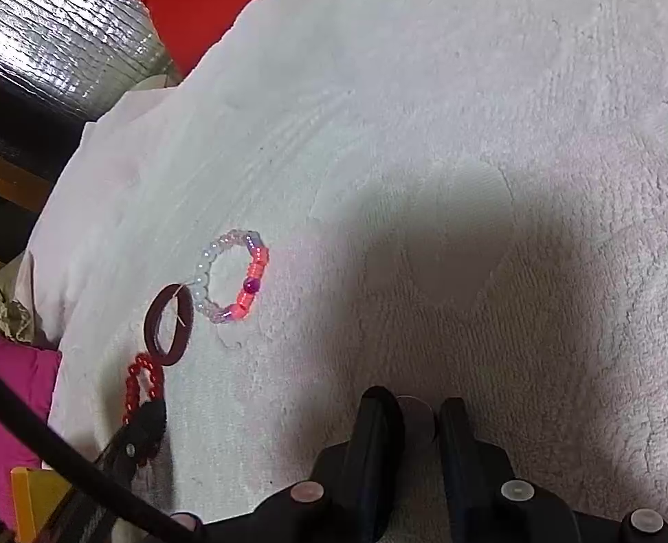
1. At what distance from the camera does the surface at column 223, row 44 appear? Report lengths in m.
0.433m
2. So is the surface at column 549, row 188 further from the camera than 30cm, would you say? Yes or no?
No
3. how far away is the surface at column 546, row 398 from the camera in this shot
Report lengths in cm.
10.0cm
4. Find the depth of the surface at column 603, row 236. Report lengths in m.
0.104m
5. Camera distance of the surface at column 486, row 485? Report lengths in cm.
7.6cm
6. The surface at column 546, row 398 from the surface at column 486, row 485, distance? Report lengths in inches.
1.5in
